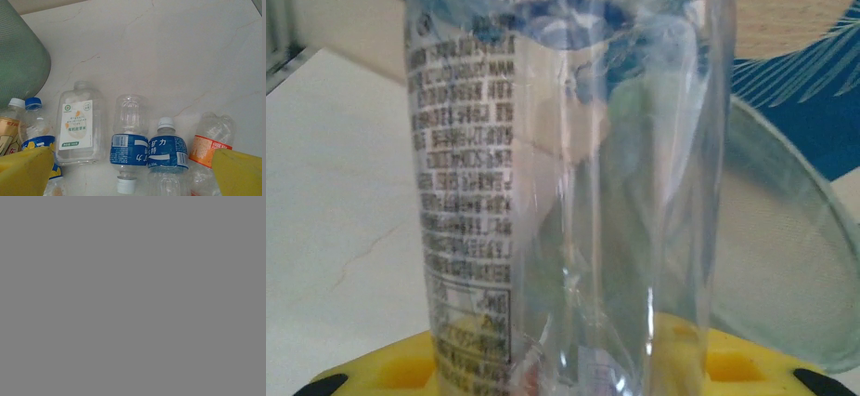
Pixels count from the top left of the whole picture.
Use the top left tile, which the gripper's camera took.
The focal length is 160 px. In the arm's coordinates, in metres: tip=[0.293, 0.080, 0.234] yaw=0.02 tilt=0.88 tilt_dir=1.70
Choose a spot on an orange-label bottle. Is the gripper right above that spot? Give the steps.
Orange-label bottle: at (209, 147)
Where the gripper would land: (146, 163)
Offset right in the picture ≈ 0.096 m
Offset up in the picture ≈ 0.023 m
Picture right, in the arm's axes = (cos(yaw), sin(yaw)) = (cos(0.02), sin(0.02)) = (1.000, 0.020)
Picture up, in the arm's axes = (-sin(yaw), cos(yaw)) = (-0.020, 1.000)
Move = offset right · picture right + offset up · picture up = 0.096 · (1.000, 0.020) + 0.023 · (-0.020, 1.000) = (0.096, 0.025) m
New position = tip + move = (0.293, 0.080) + (0.096, 0.025) = (0.389, 0.105) m
Distance to move = √(0.096² + 0.025²) = 0.099 m
Lined up (within 0.02 m)? 0.099 ≥ 0.02, so no
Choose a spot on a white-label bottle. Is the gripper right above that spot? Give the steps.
White-label bottle: at (77, 126)
Where the gripper would land: (146, 163)
Offset right in the picture ≈ -0.120 m
Offset up in the picture ≈ 0.060 m
Picture right, in the arm's axes = (cos(yaw), sin(yaw)) = (cos(0.02), sin(0.02)) = (1.000, 0.020)
Picture up, in the arm's axes = (-sin(yaw), cos(yaw)) = (-0.020, 1.000)
Move = offset right · picture right + offset up · picture up = -0.120 · (1.000, 0.020) + 0.060 · (-0.020, 1.000) = (-0.121, 0.058) m
New position = tip + move = (0.293, 0.080) + (-0.121, 0.058) = (0.172, 0.138) m
Distance to move = √((-0.121)² + 0.058²) = 0.134 m
Lined up (within 0.02 m)? 0.134 ≥ 0.02, so no
